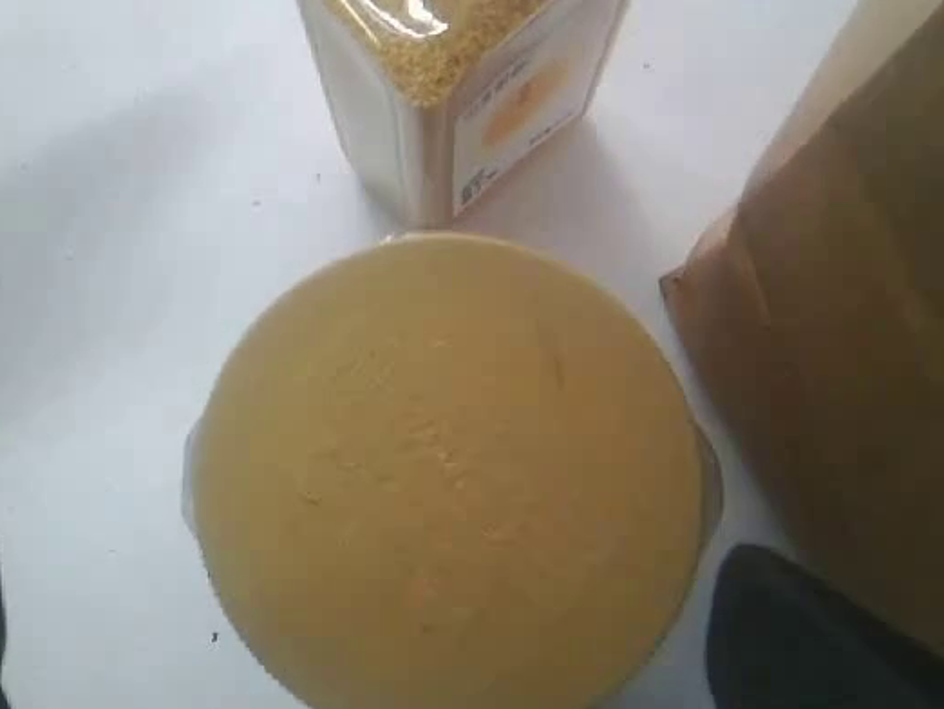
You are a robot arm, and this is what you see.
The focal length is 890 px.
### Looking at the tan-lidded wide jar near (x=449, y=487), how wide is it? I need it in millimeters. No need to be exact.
Maybe 87 millimetres.

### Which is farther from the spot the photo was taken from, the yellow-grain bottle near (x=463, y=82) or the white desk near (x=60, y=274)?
That would be the white desk.

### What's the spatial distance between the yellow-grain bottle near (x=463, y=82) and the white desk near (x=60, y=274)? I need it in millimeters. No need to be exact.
It comes to 193 millimetres.

